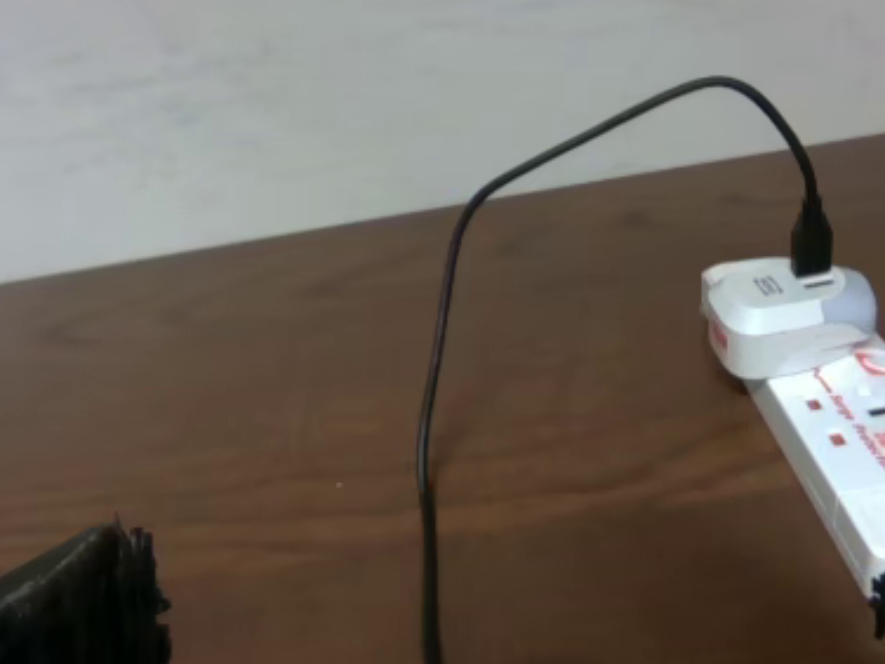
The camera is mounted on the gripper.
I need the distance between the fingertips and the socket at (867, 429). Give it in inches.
10.0 inches away.
